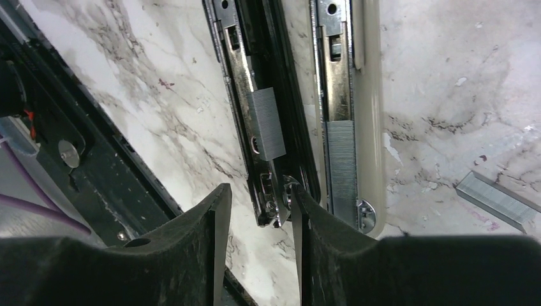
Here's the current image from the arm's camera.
<question>would 60 millimeters of forward travel leave the gripper short of the ribbed silvery strip located at 261,100
Answer in JSON.</question>
<answer>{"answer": false}</answer>
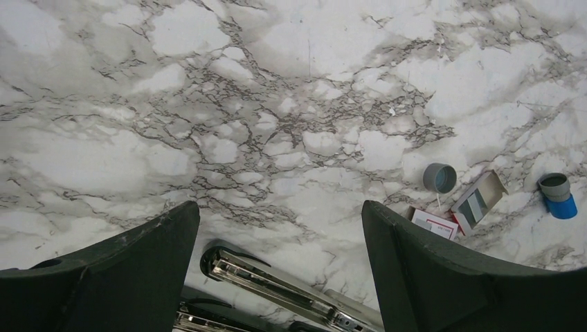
<question>would 98 millimeters of forward travel leave the gripper short of the grey cap located at 553,182
Answer in JSON.</question>
<answer>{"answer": true}</answer>
